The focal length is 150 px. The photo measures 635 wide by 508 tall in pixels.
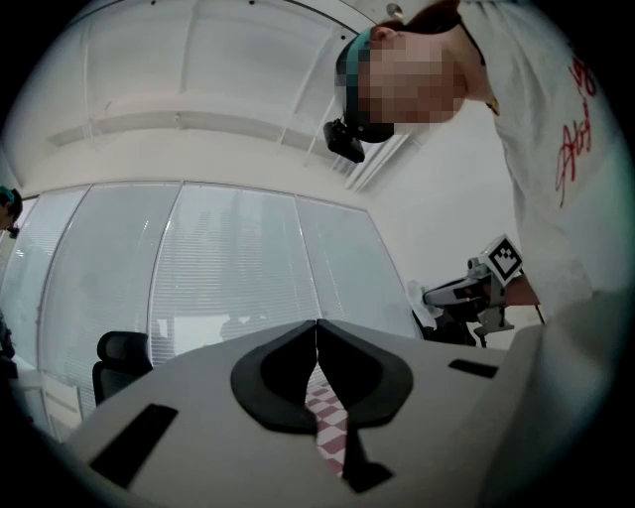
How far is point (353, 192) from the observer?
2.144m

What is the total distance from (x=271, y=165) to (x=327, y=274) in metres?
1.437

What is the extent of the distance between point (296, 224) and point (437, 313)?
1245mm

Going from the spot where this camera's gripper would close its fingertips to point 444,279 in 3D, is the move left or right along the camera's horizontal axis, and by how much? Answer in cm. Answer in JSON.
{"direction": "right", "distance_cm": 135.0}

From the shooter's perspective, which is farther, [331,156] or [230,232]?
[331,156]

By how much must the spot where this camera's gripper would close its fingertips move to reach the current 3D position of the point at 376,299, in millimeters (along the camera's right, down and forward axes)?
(564, 401, 1231)

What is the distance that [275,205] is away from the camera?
134.7cm

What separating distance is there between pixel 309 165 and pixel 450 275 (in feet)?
7.398

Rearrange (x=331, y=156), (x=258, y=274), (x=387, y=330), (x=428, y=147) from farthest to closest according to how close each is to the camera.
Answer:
(x=331, y=156) → (x=428, y=147) → (x=387, y=330) → (x=258, y=274)

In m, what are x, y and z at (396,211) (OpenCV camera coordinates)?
(1.090, -0.548, 1.875)

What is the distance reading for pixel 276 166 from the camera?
1.647 m

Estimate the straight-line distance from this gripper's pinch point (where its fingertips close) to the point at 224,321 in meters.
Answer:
0.904

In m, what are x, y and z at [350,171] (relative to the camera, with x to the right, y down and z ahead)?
(0.573, -1.363, 2.316)

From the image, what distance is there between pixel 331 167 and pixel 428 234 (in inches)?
69.36

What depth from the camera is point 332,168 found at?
2.272 metres

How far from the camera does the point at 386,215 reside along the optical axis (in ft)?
6.585

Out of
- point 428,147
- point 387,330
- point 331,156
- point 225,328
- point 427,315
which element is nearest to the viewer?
point 427,315

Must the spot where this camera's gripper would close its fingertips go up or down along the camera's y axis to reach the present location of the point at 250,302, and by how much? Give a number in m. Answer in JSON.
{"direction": "down", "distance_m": 0.263}

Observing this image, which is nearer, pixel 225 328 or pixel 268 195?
pixel 225 328

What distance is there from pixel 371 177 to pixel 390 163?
38.7cm

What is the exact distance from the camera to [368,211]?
6.748 feet

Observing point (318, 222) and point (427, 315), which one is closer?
point (427, 315)

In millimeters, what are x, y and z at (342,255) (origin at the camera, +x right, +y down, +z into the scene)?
(250, 36, 1419)

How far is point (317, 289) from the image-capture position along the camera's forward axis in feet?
3.682

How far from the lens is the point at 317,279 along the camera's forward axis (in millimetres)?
1170

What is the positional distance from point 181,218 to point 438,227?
241.4cm

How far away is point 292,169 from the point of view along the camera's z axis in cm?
175.9
